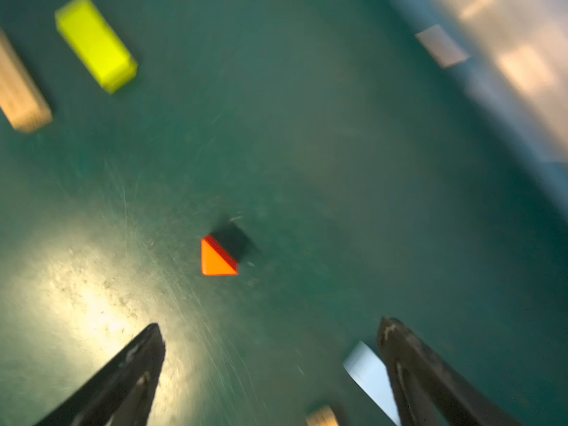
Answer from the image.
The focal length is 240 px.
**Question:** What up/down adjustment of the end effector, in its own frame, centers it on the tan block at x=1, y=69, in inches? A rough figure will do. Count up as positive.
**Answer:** 4

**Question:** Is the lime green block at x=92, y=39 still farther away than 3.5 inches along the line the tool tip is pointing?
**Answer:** Yes.

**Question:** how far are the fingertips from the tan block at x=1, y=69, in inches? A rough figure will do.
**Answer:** 12

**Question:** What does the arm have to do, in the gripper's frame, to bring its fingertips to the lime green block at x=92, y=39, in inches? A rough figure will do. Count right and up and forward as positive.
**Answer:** -6, 5, 7

